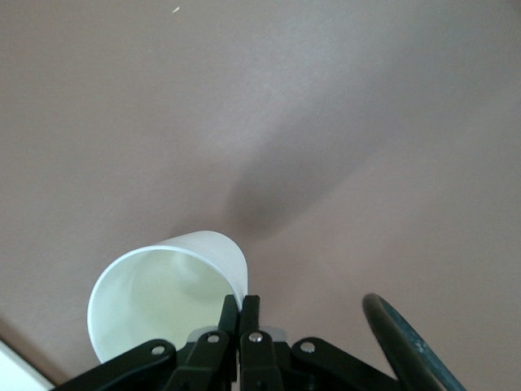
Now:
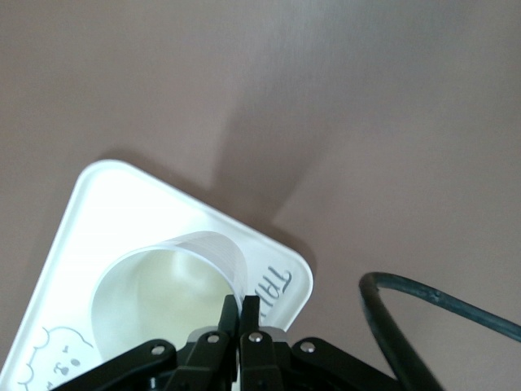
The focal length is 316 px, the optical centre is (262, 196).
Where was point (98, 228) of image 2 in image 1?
out of view
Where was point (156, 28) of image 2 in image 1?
[35, 223]
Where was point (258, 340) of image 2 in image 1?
on the gripper
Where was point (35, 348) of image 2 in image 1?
out of view
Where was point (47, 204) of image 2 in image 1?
out of view
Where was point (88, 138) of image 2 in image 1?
out of view
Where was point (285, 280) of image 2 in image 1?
out of view
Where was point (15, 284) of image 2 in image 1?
out of view
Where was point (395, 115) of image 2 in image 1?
hidden
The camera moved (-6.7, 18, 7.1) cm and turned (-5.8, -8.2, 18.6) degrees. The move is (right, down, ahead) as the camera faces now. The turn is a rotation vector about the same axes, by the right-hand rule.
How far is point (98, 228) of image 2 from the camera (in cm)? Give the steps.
Same point in image 1: out of view, so can't triangulate
Estimated depth ≈ 27.9 cm
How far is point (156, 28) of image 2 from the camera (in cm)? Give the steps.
Same point in image 1: (35, 223)
Lens distortion: small
Without the rotation = (35, 223) rotated by (5.8, 8.2, -18.6) degrees = (112, 248)
Parallax in y = 248 − 28 = 220 px
Pixels from centre = 248 − 196 = 52 px
Depth = (focal length × move down − pixels from centre × move ahead) ÷ parallax = (316 × 18 − 52 × 7.1) ÷ 220 = (5688 − 369.2) ÷ 220 = 5318.8 ÷ 220 = 24.2 cm
